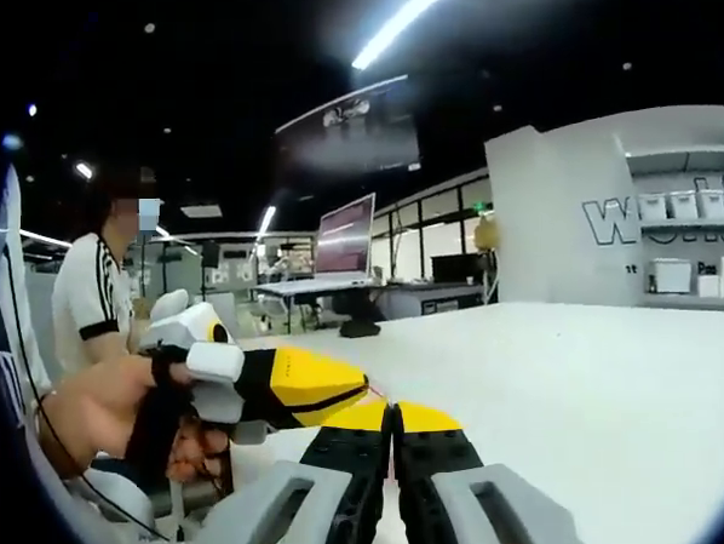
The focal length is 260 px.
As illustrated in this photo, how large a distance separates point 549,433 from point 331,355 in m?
0.384

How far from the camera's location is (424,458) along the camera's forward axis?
0.060 metres

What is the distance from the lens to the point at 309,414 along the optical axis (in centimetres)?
12.0

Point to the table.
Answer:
(613, 371)

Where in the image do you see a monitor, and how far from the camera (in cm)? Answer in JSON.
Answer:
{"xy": [346, 240], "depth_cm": 79.6}

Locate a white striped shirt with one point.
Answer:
(84, 309)

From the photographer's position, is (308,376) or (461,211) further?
(461,211)

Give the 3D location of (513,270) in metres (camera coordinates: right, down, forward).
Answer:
(1.710, -0.032, 2.547)

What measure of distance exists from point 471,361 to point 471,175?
12.998ft

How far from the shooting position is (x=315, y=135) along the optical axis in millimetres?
805

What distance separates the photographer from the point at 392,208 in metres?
5.220

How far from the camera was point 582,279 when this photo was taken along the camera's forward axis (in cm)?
187.8

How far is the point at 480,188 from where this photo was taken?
11.641 ft

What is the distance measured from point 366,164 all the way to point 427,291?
1849 mm

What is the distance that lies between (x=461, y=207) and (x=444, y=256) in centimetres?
88.0

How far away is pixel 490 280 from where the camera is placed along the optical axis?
8.507 ft

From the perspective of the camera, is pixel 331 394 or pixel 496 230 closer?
pixel 331 394

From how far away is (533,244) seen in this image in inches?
92.34

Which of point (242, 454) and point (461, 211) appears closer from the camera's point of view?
point (242, 454)

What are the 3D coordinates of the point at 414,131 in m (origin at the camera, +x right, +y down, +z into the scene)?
(0.137, -0.389, 0.622)
